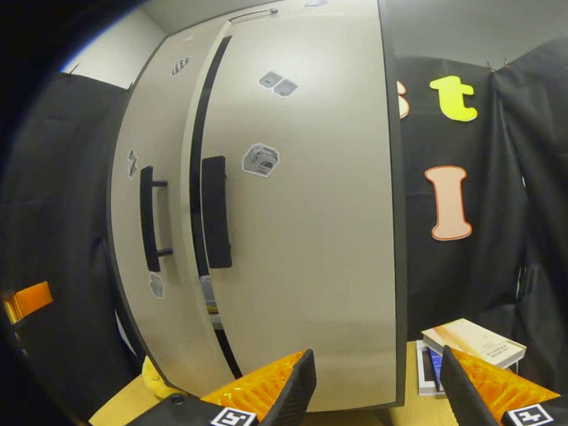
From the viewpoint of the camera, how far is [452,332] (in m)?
0.51

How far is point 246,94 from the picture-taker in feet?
0.97

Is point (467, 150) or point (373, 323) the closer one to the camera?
point (373, 323)

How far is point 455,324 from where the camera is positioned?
0.54m

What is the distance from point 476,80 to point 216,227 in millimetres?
1201

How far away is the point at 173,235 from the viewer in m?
0.30

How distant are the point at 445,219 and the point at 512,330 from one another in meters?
0.57

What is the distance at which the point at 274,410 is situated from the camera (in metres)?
0.07

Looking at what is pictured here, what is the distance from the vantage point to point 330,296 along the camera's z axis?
291 mm

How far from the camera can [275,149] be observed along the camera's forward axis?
0.959 ft

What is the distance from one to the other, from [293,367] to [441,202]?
826mm

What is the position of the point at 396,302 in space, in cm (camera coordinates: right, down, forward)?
(14.0, 13.0, 28.4)

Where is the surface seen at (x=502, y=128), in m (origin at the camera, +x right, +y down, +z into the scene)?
(0.812, -0.440, 0.697)

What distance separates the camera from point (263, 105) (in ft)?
0.96

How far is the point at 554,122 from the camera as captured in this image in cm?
41.4

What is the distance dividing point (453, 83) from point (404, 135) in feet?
1.34

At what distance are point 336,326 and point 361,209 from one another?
0.560 ft

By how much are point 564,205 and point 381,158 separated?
27.96 inches

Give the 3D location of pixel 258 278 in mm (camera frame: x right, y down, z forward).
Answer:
(-33, 85, 295)

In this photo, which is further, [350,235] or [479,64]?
[479,64]
